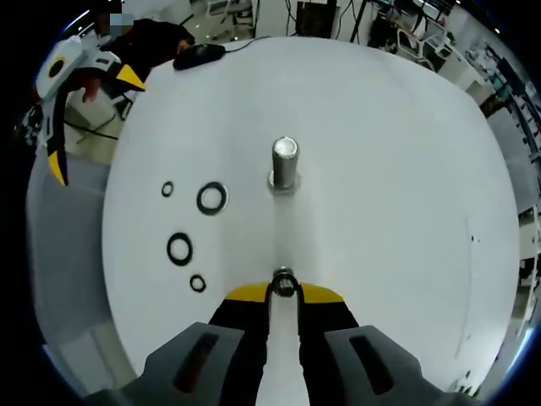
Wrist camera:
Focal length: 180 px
To fit around the large bolt located at [285, 165], the fingers should spread 18 mm.
From where the picture was taken, the small bolt located at [283, 278] is about 129 mm away.
The direct distance between the small bolt located at [283, 278] and the large bolt located at [285, 165] works out to 84 mm.
